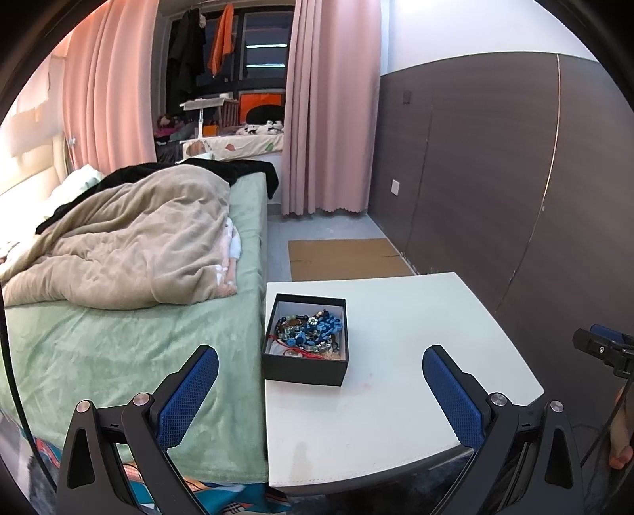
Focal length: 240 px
### Answer this for the image: the point at (402, 377) closer to the camera than the point at (142, 103)?
1) No
2) Yes
2

### please estimate depth for the point at (242, 304)
1) 21.1 cm
2) 89.4 cm
3) 43.5 cm
4) 10.3 cm
3

### What distance separates the point at (260, 235) from the point at (417, 212)?
1) 180.3 cm
2) 94.5 cm
2

### How far does the point at (260, 235) lie from the point of view of this shot?
1) 41.2 cm
2) 71.4 cm
2

### What is the true 3D distance from the point at (130, 163) to the point at (186, 154)?
1) 30.5 cm
2) 49.3 cm
2

### Relative to the point at (417, 212), how far back does the point at (186, 154) sit?
1) 32.8 cm
2) 19.3 cm
2

### distance from camera to the point at (130, 163)?
1) 132.4 cm
2) 93.3 cm
3) 187.8 cm
4) 65.8 cm
1

